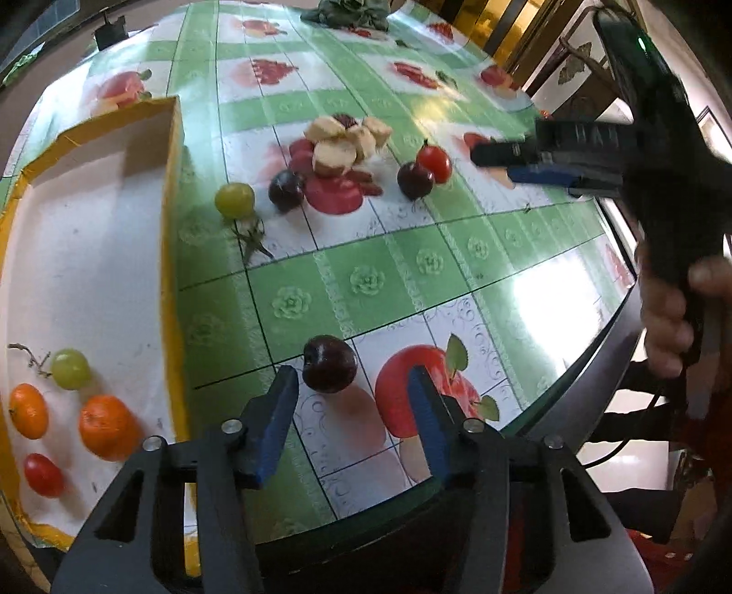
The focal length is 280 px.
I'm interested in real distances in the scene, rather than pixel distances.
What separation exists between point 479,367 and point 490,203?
15.6 cm

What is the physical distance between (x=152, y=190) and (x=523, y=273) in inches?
12.09

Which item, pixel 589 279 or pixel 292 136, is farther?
pixel 589 279

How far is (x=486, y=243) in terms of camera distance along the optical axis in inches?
8.37

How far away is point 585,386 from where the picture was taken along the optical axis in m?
0.179

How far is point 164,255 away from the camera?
10.5 centimetres

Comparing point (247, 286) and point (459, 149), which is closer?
point (247, 286)

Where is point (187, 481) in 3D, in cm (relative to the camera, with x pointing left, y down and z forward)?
(5.1, 5.6, 6.2)

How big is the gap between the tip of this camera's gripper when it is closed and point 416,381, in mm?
34

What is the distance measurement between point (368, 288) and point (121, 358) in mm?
159

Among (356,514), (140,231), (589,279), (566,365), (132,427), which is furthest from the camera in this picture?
(589,279)

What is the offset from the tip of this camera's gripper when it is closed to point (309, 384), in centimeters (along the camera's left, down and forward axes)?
(2.1, 0.7, 0.4)

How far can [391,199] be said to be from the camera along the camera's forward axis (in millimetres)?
203

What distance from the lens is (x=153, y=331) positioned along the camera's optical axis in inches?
5.19

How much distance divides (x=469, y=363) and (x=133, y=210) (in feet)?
0.847

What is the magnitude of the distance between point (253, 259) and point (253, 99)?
189mm

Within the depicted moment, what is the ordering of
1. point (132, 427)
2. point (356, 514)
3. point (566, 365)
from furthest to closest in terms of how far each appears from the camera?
point (566, 365) > point (356, 514) > point (132, 427)

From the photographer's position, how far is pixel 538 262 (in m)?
0.224

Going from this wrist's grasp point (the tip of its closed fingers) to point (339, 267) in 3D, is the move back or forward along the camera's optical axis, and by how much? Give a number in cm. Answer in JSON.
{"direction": "forward", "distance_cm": 4.4}

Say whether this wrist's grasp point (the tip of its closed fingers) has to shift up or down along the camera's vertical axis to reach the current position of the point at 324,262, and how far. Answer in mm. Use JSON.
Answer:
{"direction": "up", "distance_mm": 58}

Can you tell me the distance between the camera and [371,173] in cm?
20.9

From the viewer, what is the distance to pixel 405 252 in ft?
0.620

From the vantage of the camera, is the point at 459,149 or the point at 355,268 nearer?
the point at 355,268

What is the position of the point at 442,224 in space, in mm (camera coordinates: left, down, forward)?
(-71, -59, 207)

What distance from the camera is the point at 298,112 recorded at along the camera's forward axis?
22.1cm

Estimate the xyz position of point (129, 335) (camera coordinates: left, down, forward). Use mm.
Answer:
(131, 21, 127)

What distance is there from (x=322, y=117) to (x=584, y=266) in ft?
1.058
